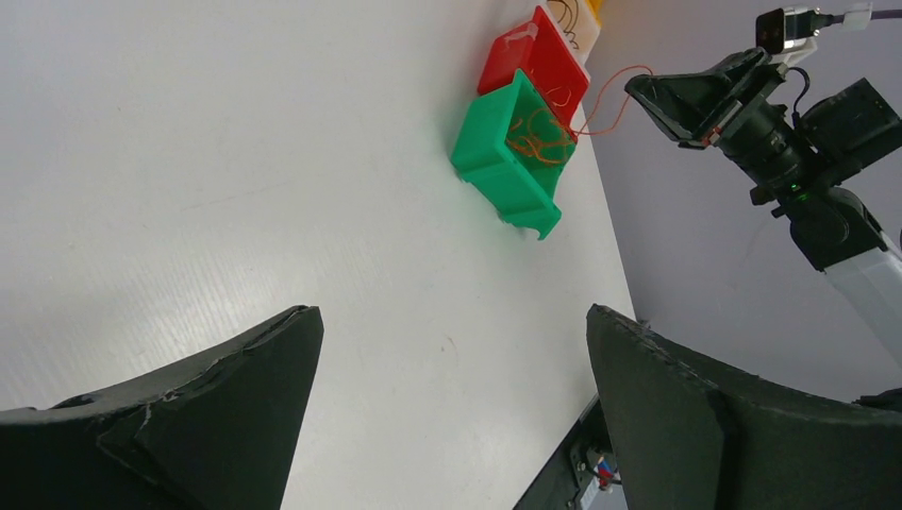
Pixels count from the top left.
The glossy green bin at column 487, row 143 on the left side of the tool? No
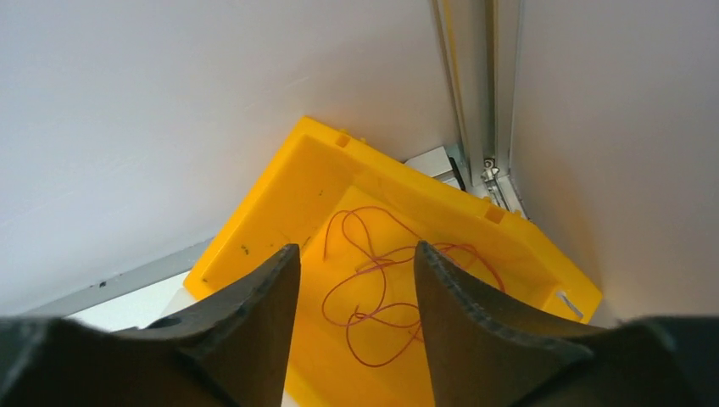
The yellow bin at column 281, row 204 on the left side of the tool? Yes
